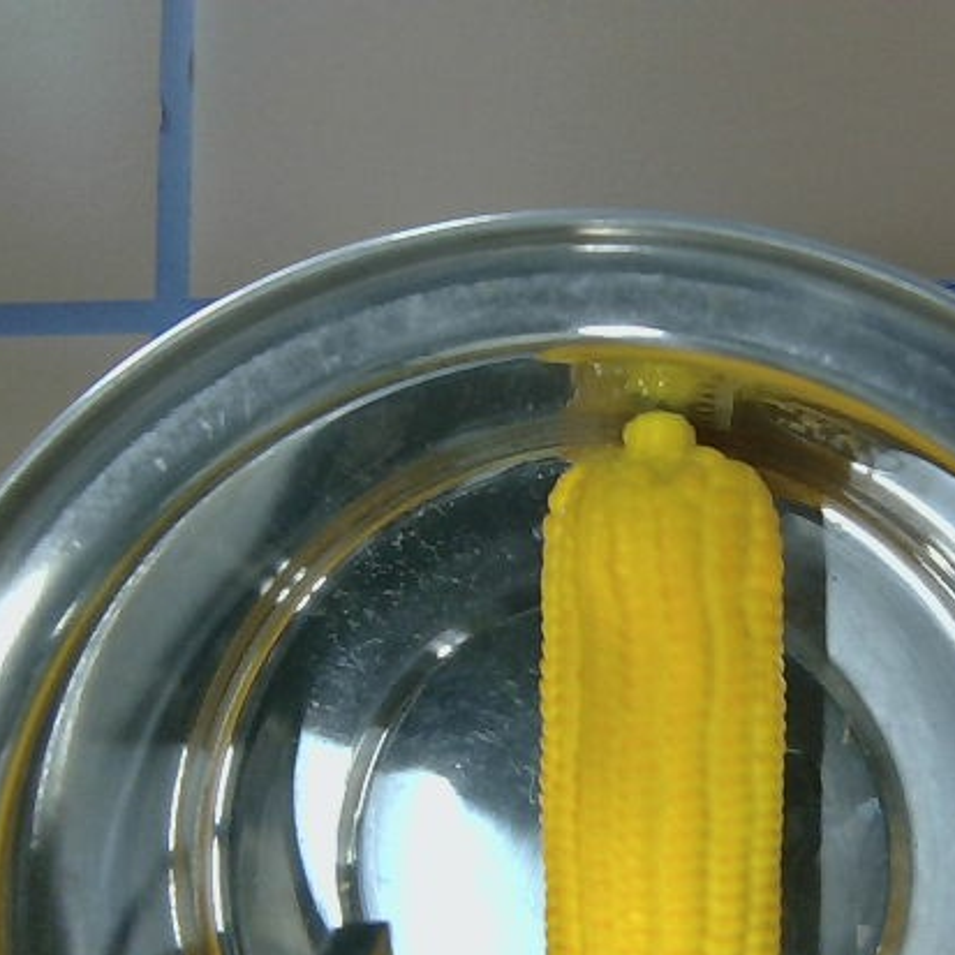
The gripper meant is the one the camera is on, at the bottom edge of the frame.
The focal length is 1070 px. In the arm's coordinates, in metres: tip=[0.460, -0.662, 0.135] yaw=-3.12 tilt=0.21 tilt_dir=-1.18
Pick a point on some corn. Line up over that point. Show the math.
Corn: at (660, 590)
Going straight down, the gripper lands at: (710, 887)
Offset right in the picture: about -0.009 m
Offset up in the picture: about 0.056 m
Picture right, in the arm's axes = (cos(yaw), sin(yaw)) = (cos(-3.12), sin(-3.12)) = (-1.000, -0.022)
Picture up, in the arm's axes = (-sin(yaw), cos(yaw)) = (0.022, -1.000)
Move = offset right * picture right + offset up * picture up = -0.009 * (-1.000, -0.022) + 0.056 * (0.022, -1.000) = (0.010, -0.056) m
Target = tip + move = (0.460, -0.662) + (0.010, -0.056) = (0.470, -0.718) m
Distance to move = sqrt(0.010^2 + (-0.056)^2) = 0.057 m
Lined up before the move (within 0.02 m)? 0.057 >= 0.02, so no
